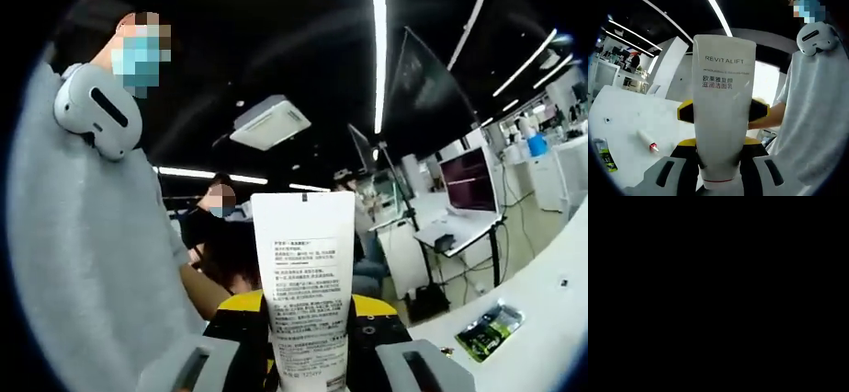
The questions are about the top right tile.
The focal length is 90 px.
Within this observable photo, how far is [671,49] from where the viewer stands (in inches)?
87.97

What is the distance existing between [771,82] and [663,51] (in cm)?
380.4

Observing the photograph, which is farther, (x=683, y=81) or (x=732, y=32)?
(x=683, y=81)

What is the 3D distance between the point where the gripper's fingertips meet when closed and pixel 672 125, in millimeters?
585

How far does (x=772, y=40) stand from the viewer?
5.558 feet

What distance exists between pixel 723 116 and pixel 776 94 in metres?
2.73

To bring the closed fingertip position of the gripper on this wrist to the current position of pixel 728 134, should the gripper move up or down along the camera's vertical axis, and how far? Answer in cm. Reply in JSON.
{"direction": "up", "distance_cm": 2.0}

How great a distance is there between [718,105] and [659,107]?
0.94 m

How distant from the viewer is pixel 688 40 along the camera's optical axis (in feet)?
8.52

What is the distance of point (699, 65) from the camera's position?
6.0cm

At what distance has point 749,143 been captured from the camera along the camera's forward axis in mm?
80

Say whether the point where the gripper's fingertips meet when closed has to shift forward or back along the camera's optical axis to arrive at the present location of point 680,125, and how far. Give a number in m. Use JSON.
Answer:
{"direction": "forward", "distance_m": 0.504}

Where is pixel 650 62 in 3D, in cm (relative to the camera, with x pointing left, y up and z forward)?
(448.5, 230.3, 387.9)

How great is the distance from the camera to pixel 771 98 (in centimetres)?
225.0

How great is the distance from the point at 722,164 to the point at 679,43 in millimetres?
3421

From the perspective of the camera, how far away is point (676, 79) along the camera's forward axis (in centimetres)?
341.1

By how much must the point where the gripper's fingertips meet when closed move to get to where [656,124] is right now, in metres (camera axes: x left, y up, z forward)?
(0.421, -0.125, 0.321)

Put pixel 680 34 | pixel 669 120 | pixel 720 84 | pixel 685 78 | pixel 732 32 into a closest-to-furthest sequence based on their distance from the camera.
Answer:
pixel 720 84 → pixel 669 120 → pixel 732 32 → pixel 680 34 → pixel 685 78

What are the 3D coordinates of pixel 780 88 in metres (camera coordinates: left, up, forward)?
(-1.873, 0.284, 2.192)

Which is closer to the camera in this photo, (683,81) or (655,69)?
(655,69)

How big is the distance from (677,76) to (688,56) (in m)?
1.09

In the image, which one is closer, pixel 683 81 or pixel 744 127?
pixel 744 127

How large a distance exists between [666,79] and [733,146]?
3.16m

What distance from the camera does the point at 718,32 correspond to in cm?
216.3

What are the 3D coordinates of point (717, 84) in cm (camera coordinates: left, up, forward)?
(0.2, 1.0, 6.1)

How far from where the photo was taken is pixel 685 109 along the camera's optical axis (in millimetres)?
69

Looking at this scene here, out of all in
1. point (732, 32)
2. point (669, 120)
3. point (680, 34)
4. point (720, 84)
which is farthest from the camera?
point (680, 34)
